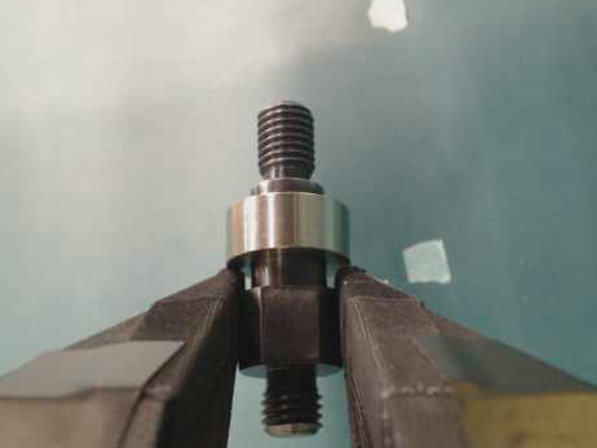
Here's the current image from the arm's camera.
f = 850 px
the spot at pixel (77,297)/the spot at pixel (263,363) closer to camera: The spot at pixel (263,363)
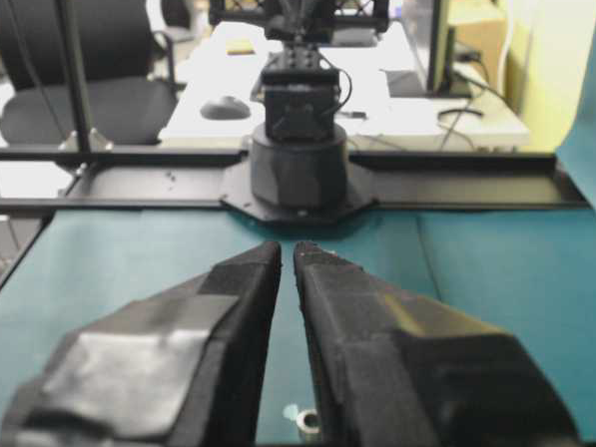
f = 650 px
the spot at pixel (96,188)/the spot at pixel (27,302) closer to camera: The spot at pixel (27,302)
